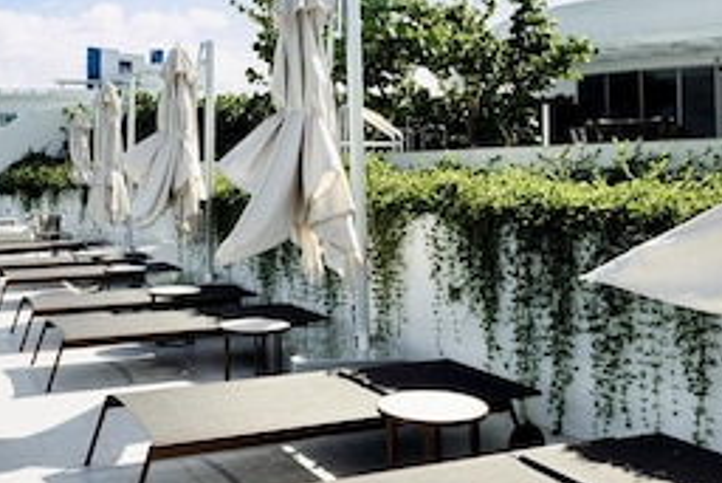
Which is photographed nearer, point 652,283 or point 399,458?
point 652,283

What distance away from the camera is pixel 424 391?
488cm

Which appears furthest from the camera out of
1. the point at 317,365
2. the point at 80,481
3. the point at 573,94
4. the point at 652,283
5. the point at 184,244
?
the point at 573,94

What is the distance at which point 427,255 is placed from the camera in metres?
6.47

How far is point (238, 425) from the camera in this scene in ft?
14.1

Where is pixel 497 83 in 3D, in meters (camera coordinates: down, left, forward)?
(-2.47, -2.03, 14.35)

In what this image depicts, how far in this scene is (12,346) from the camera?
7.55 metres

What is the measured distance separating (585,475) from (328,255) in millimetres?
2622

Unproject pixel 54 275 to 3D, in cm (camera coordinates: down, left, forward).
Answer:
(38, 332, 939)

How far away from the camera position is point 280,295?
884 centimetres

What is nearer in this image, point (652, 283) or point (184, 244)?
point (652, 283)

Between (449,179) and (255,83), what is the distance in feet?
32.1

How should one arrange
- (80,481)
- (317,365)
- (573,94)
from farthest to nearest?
(573,94) > (317,365) > (80,481)

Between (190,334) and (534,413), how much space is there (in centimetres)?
232

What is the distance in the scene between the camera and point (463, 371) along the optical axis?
5394 millimetres

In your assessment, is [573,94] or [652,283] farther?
[573,94]

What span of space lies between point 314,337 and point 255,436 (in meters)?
3.81

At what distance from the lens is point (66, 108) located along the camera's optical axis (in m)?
21.2

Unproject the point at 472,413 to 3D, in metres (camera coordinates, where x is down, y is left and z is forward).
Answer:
(0.77, -0.47, 4.35)

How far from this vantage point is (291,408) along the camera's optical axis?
4.62 m

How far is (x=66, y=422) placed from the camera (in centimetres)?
546

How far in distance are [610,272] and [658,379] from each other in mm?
2063

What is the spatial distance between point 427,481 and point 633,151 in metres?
3.73
